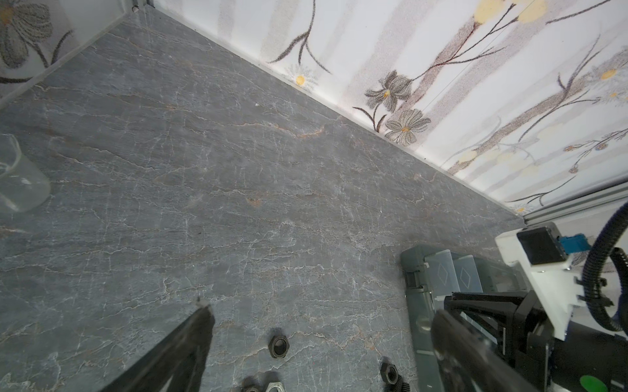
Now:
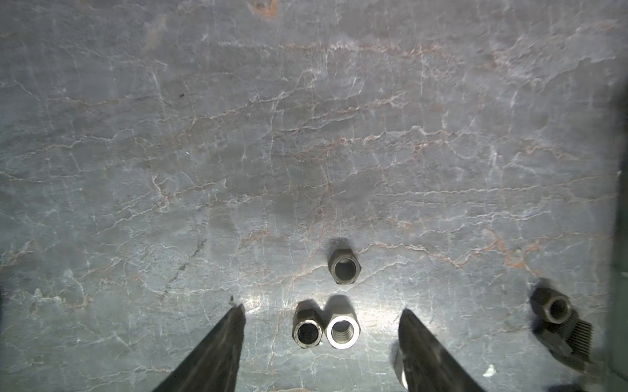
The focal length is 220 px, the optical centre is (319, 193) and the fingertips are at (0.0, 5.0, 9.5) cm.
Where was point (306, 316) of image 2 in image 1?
[249, 388]
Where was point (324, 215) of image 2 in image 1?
[269, 312]
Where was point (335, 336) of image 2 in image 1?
out of view
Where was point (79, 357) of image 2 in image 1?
out of view
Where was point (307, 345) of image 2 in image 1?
out of view
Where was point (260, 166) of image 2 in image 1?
[236, 277]
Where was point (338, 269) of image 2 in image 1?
[275, 347]
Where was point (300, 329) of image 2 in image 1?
out of view
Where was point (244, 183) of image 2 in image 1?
[224, 288]
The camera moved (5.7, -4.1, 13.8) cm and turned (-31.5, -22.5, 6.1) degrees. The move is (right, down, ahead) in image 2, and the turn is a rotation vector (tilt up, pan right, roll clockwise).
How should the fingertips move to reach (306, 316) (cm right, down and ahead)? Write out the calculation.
In image 1: (249, 388)
Lens distortion: small
Without the rotation = (249, 388) rotated by (31.5, 22.5, -6.1) degrees = (355, 230)
Shift in y = 230 - 316 = -86 px
Pixels from centre = 230 - 193 = 37 px
Depth = (focal length * move down - pixels from centre * move ahead) / shift = (220 * (-4.1) - 37 * 13.8) / (-86) = (-902 - 510.6) / (-86) = -1412.6 / (-86) = 16.4 cm
Right of the camera ≈ -0.9 cm
Down from the camera ≈ 8.6 cm
From the fingertips = (right, down, depth) - fingertips = (-0.9, 8.6, 16.4) - (0.0, 5.0, 9.5) = (-0.9, 3.6, 6.9) cm
Between the fingers? no
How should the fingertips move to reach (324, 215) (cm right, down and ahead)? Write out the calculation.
In image 1: (269, 312)
Lens distortion: small
Without the rotation = (269, 312) rotated by (31.5, 22.5, -6.1) degrees = (365, 179)
Shift in x = 365 - 324 = 41 px
Pixels from centre = 365 - 319 = 46 px
Depth = (focal length * move right - pixels from centre * move ahead) / shift = (220 * 5.7 - 46 * 13.8) / 41 = (1254 - 634.8) / 41 = 619.2 / 41 = 15.1 cm
Right of the camera = (x - centre x) * depth / focal length = (324 - 319) * 15.1 / 220 = 0.3 cm
Down from the camera = (y - centre y) * depth / focal length = (215 - 193) * 15.1 / 220 = 1.5 cm
From the fingertips = (right, down, depth) - fingertips = (0.3, 1.5, 15.1) - (0.0, 5.0, 9.5) = (0.3, -3.5, 5.6) cm
Between the fingers? no
